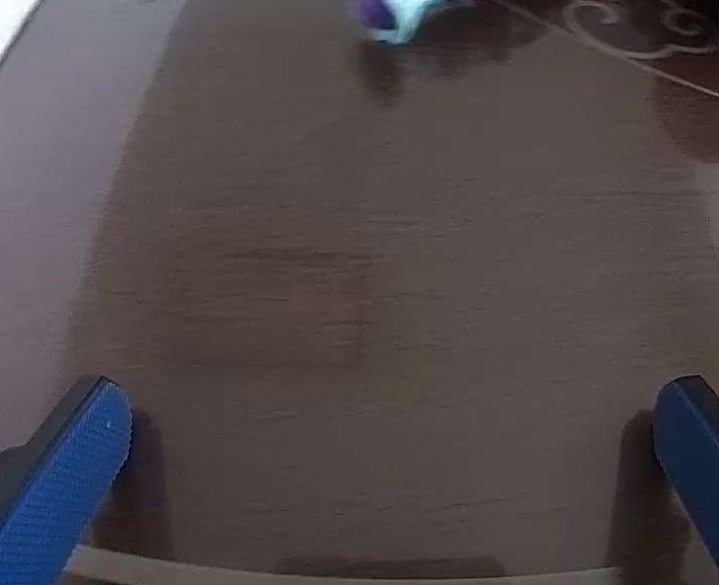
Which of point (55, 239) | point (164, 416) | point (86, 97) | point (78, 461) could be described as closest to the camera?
point (78, 461)

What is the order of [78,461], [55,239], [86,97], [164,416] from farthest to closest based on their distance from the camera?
[86,97] > [55,239] > [164,416] > [78,461]

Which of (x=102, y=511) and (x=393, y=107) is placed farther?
(x=393, y=107)

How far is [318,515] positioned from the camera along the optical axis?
11.0 centimetres

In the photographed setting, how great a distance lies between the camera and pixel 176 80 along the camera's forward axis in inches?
6.62

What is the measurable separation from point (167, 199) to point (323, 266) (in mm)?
44

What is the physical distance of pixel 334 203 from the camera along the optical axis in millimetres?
144

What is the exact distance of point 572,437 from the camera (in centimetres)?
11.4

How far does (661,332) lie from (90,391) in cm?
11.4

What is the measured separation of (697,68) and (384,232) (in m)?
0.12

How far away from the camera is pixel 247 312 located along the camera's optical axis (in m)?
0.13

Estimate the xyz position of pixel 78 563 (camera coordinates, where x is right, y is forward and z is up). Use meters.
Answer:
(-0.054, 0.105, -0.054)

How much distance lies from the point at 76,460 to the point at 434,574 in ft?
0.21

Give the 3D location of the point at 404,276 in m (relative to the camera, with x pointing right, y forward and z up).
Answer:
(0.010, 0.133, 0.003)

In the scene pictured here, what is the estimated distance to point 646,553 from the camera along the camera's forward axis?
10.1 cm

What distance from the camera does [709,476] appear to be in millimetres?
87

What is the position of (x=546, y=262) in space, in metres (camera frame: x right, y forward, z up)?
(0.041, 0.133, 0.006)

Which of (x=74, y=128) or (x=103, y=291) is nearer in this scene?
(x=103, y=291)

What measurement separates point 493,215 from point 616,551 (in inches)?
3.08

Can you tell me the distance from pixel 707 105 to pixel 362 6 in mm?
104

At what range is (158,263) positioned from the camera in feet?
0.45

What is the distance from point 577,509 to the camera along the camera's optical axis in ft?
0.35

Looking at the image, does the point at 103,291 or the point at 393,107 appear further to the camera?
the point at 393,107
